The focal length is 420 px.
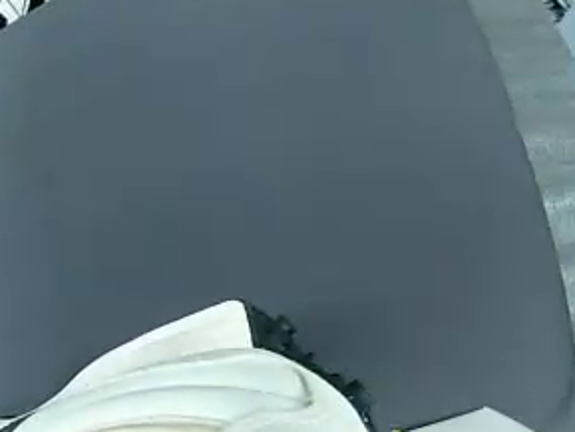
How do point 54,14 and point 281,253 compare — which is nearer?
point 281,253

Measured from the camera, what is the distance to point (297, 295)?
1.275 ft

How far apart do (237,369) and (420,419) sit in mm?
324

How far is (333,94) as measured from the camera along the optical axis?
435 millimetres

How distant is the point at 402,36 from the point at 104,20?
0.397 meters

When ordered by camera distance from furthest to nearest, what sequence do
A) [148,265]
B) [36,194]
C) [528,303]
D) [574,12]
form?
[574,12] > [36,194] > [148,265] > [528,303]

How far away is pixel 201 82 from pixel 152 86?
6.3 cm

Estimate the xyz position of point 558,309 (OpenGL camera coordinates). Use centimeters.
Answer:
(27.2, -9.0, -35.4)

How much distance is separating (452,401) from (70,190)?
469 millimetres

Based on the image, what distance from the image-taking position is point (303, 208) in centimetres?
40.8

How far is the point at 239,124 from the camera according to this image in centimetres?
43.8

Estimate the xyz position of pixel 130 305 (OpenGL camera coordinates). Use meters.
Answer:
(-0.164, -0.085, -0.405)

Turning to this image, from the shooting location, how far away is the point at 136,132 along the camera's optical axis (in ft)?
1.480

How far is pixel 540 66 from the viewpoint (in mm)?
424

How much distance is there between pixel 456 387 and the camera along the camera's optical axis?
0.350 m

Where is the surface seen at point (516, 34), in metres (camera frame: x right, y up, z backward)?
(0.271, 0.240, -0.437)

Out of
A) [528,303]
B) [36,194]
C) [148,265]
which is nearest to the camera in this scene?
[528,303]

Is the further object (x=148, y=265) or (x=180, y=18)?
(x=180, y=18)

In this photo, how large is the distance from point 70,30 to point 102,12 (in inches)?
2.09

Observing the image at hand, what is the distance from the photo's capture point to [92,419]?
0.254ft

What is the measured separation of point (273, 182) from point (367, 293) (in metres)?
0.142

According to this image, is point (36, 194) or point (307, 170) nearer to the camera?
point (307, 170)

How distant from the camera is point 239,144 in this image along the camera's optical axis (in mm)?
432
